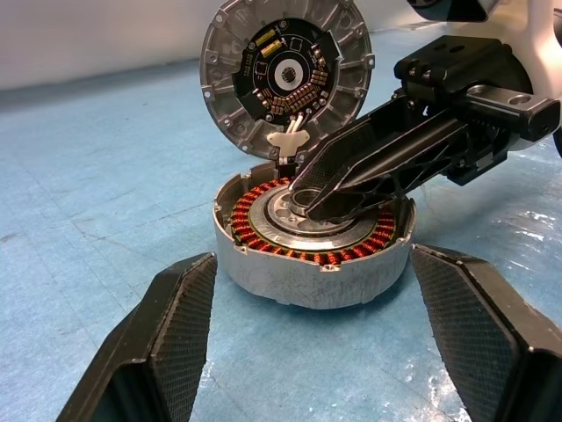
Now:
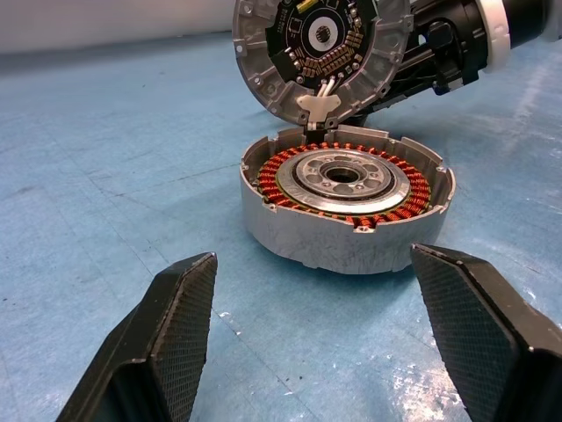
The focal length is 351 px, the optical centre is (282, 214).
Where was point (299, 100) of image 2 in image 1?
[268, 137]
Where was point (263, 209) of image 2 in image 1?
[235, 251]
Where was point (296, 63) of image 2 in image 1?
[264, 103]
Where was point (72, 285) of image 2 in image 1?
[53, 338]
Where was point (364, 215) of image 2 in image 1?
[332, 251]
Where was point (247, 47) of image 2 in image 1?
[214, 92]
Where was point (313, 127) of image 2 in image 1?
[285, 162]
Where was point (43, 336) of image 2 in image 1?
[23, 395]
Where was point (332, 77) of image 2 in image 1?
[300, 113]
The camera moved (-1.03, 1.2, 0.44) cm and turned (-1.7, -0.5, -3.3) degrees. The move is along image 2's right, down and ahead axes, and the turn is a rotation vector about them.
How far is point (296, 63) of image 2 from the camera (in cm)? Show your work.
Same point in image 1: (264, 103)
Lens distortion: small
Without the rotation = (264, 103) rotated by (1.7, 0.5, 3.3) degrees = (274, 91)
Parallax in y = 91 - 63 = 28 px
Pixels from centre = 91 - 214 = -123 px
Depth = (focal length * move down - pixels from centre * move ahead) / parallax = (351 * 1.2 - (-123) * 0.44) / 28 = (421.2 - (-54.12)) / 28 = 475.32 / 28 = 17.0 cm
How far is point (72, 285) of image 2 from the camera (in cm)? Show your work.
Same point in image 1: (53, 338)
Lens distortion: small
Without the rotation = (53, 338) rotated by (1.7, 0.5, 3.3) degrees = (53, 313)
Parallax in y = 313 - 285 = 28 px
Pixels from centre = 313 - 214 = 99 px
Depth = (focal length * move down - pixels from centre * move ahead) / parallax = (351 * 1.2 - 99 * 0.44) / 28 = (421.2 - 43.56) / 28 = 377.64 / 28 = 13.5 cm
